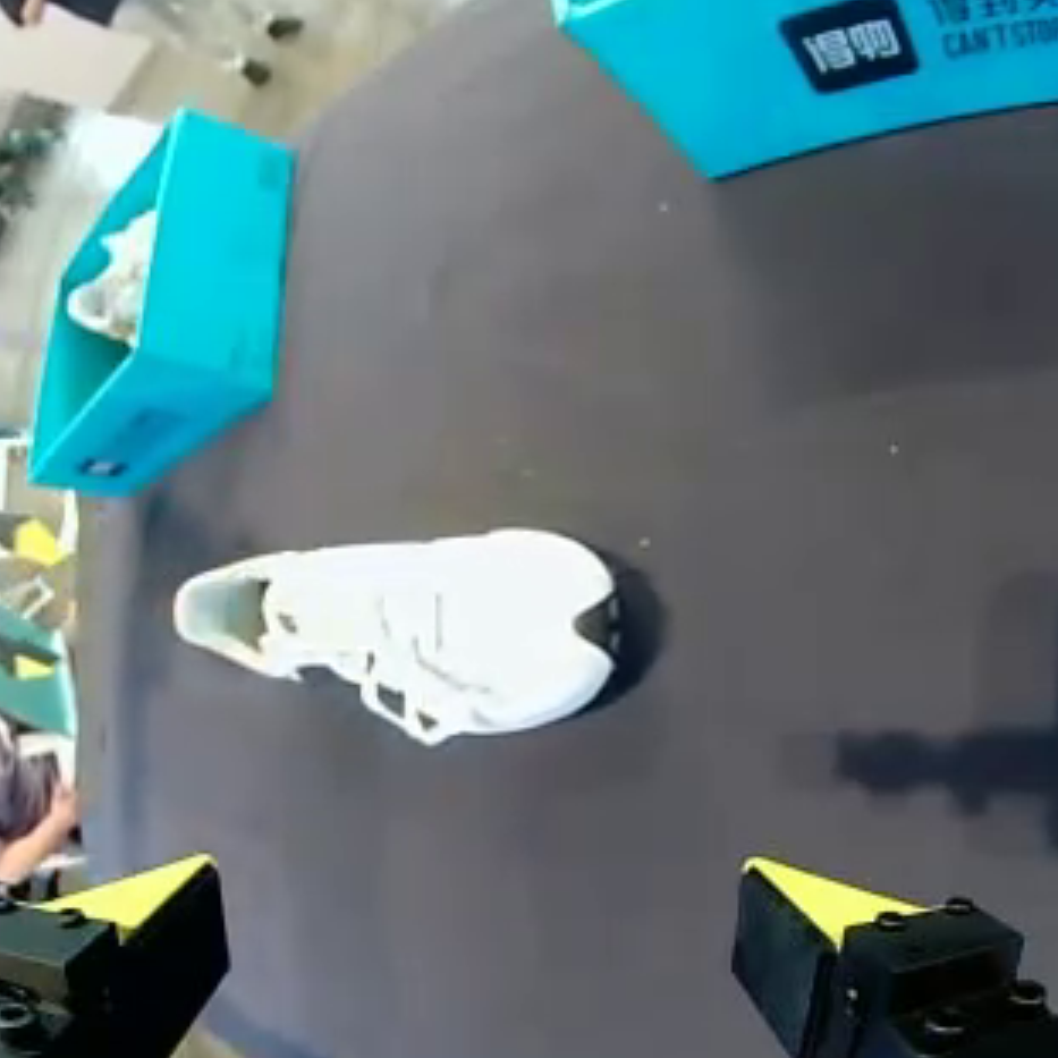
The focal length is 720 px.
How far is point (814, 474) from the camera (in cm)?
29.7
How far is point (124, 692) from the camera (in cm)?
80.7
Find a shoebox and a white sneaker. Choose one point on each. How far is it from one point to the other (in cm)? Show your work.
Shoebox: at (120, 406), depth ≈ 57.2 cm
White sneaker: at (471, 634), depth ≈ 34.1 cm
Difference across the image ≈ 37.8 cm
Depth difference = 57.2 - 34.1 = 23.1 cm
Total distance = √(difference across the image² + depth difference²) = √(37.8² + 23.1²) = 44.3 cm
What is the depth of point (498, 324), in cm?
42.7
